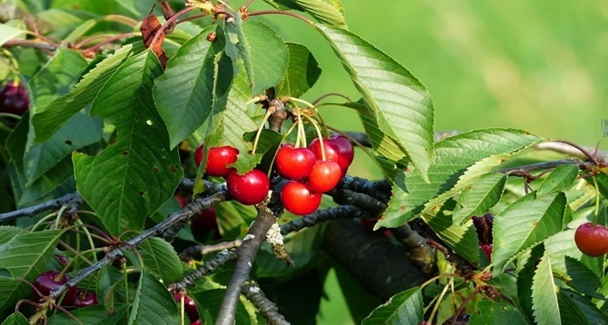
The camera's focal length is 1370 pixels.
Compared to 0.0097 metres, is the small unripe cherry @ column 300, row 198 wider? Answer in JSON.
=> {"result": true}
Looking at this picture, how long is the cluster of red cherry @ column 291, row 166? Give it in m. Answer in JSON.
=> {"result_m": 0.072}
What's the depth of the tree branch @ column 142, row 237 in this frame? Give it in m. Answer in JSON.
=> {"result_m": 0.700}
